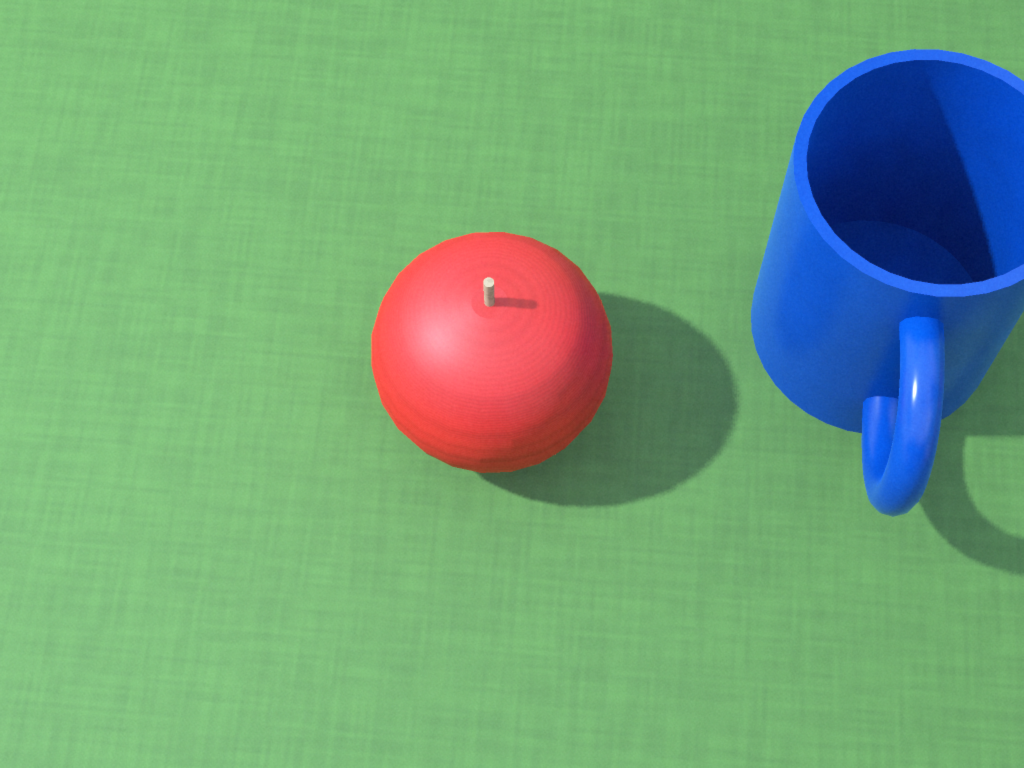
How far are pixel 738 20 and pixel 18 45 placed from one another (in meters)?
0.212

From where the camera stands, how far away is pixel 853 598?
42.7 centimetres

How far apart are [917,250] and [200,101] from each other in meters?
0.208

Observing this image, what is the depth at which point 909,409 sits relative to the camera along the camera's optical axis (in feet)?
1.226

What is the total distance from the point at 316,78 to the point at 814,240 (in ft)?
0.576

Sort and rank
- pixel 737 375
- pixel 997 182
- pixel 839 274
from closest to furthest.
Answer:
pixel 839 274 → pixel 997 182 → pixel 737 375

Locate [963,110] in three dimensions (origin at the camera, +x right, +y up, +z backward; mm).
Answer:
(110, 66, -411)

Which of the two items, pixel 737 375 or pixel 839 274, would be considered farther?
pixel 737 375

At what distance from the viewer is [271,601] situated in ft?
1.403

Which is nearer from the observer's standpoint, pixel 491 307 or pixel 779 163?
pixel 491 307

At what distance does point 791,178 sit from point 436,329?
0.090 metres

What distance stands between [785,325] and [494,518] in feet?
0.292

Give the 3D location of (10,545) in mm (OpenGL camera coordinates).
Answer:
(-129, -42, -434)

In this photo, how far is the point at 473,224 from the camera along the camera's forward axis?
471 mm

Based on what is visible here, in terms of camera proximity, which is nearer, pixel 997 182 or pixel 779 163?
pixel 997 182

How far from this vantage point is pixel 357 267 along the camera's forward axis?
0.466 metres

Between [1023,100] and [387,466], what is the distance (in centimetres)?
18.2

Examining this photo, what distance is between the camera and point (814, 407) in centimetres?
44.2

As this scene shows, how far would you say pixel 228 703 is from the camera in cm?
41.7

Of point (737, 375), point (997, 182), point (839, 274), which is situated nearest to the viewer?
point (839, 274)

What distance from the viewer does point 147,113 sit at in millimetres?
487

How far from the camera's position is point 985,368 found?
428 millimetres

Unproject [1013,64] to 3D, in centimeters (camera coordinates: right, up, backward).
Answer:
(14.6, 9.3, -49.1)
